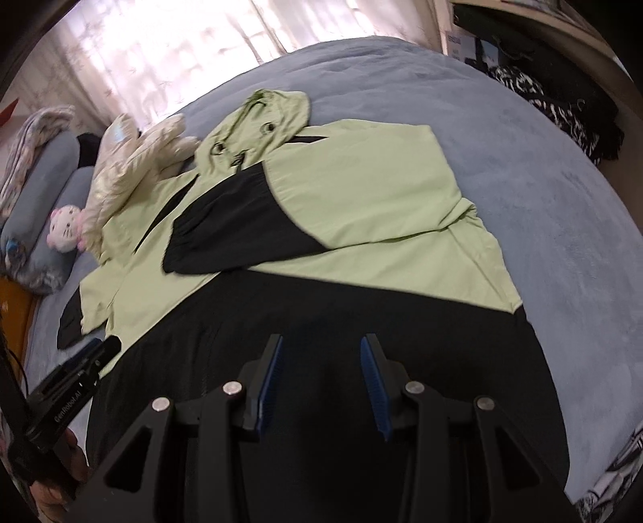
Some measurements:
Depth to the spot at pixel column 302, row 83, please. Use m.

Around 0.50 metres

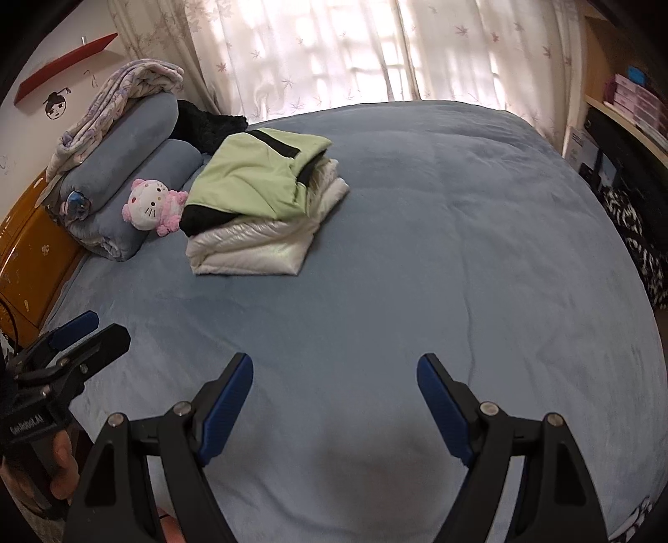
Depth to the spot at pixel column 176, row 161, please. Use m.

Around 0.78 metres

